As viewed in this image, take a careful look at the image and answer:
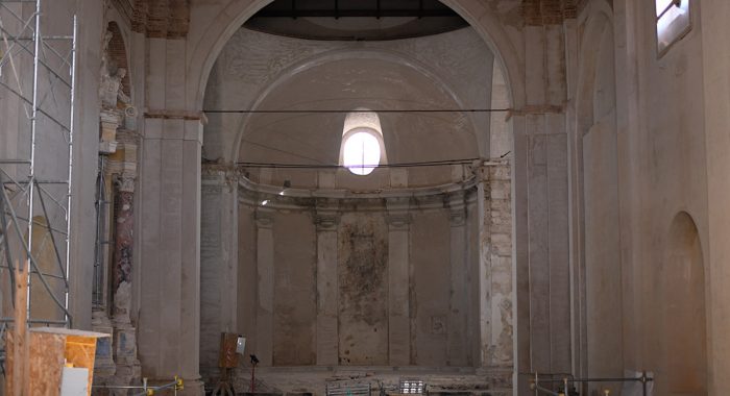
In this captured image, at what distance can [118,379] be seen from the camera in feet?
61.1

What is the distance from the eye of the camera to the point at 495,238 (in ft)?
85.4

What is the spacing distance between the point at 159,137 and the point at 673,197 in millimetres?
10278

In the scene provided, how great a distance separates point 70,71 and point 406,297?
17.7 metres

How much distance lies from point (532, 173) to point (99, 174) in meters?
8.24

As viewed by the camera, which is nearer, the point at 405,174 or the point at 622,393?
the point at 622,393

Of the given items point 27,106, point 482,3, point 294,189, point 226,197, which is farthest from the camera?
point 294,189

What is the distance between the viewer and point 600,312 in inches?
703

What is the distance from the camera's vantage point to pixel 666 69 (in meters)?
14.0

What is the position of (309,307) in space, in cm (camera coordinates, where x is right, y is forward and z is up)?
(-167, 3091, -329)

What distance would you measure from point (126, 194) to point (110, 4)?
3585mm

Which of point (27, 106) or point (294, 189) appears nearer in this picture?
point (27, 106)

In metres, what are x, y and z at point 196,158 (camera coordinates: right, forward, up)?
(-3.29, 20.19, 0.76)

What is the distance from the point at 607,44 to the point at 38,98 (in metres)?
9.69

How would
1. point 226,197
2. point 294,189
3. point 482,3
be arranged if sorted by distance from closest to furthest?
1. point 482,3
2. point 226,197
3. point 294,189

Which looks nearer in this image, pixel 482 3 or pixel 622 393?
pixel 622 393

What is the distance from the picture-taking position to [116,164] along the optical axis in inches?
761

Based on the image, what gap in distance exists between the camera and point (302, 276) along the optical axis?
102 feet

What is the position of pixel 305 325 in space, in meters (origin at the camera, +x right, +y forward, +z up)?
(-1.79, 30.77, -3.81)

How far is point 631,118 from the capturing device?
15.2m

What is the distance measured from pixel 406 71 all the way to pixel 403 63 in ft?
3.32

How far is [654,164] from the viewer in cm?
1459

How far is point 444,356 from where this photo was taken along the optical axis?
30.1m
